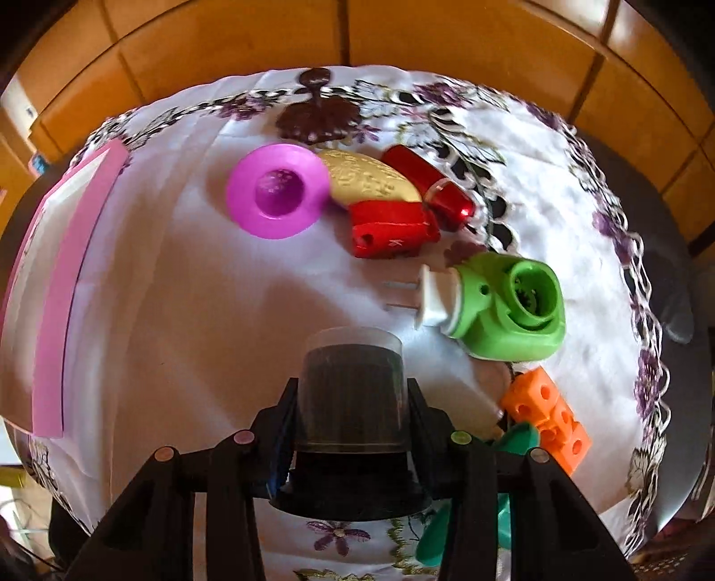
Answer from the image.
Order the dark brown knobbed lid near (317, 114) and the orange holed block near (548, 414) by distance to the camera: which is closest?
Closer: the orange holed block
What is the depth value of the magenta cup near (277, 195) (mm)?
Roughly 142 mm from the viewpoint.
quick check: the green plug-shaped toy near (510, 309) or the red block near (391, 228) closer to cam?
I'd say the green plug-shaped toy.
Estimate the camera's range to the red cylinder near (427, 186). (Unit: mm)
Roughly 144 mm from the viewpoint.
